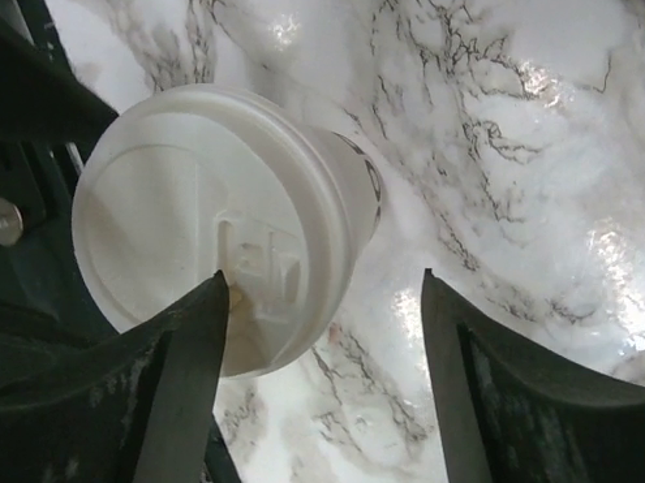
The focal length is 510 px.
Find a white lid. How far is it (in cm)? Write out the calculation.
Location: (201, 184)
Edges: (83, 171), (345, 281)
Size in pixels = √((345 − 83)² + (281 − 171)²) = 284 px
Physical size ≈ 8.4 cm
Depth = focal length × physical size ÷ size in pixels = 510 × 8.4 ÷ 284 = 15.1 cm
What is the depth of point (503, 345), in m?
0.092
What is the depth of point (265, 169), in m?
0.133
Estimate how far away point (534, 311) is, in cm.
23.8
